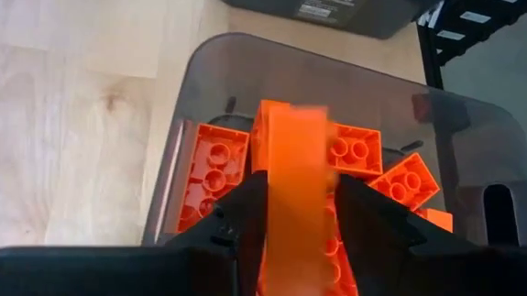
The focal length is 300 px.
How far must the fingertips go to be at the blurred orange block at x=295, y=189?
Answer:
1.6 cm
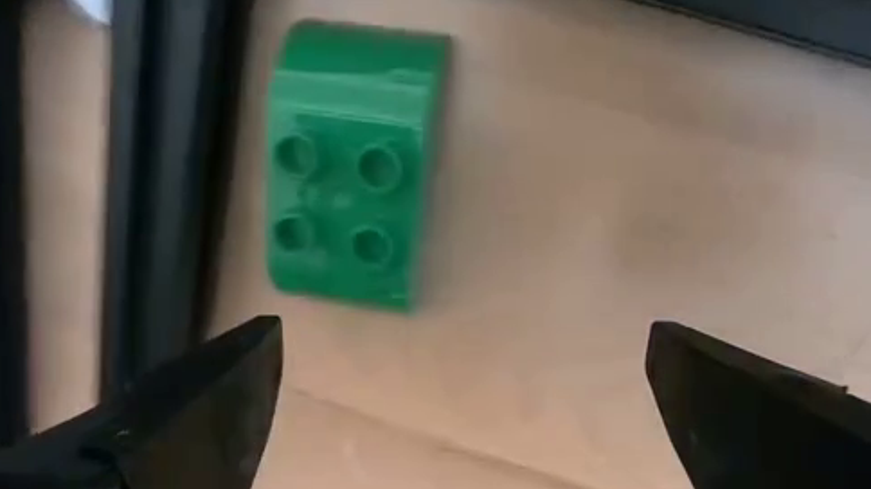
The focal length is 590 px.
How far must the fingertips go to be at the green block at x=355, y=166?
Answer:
4.2 cm
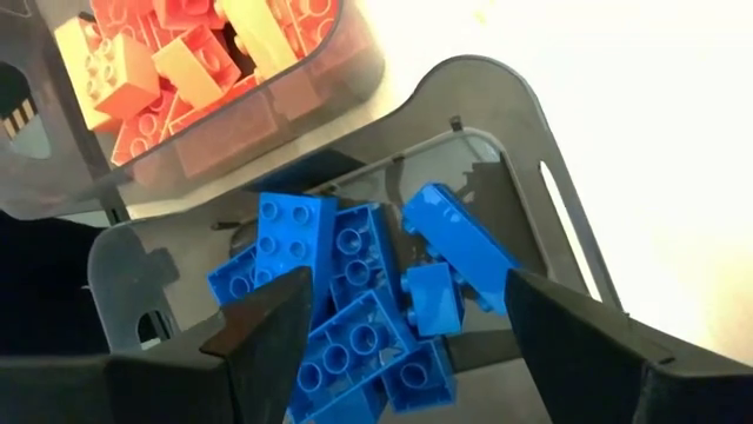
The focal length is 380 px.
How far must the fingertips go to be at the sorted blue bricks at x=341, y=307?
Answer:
9.1 cm
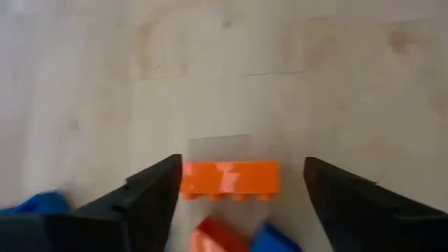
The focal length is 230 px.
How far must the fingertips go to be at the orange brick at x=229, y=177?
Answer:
3.1 cm
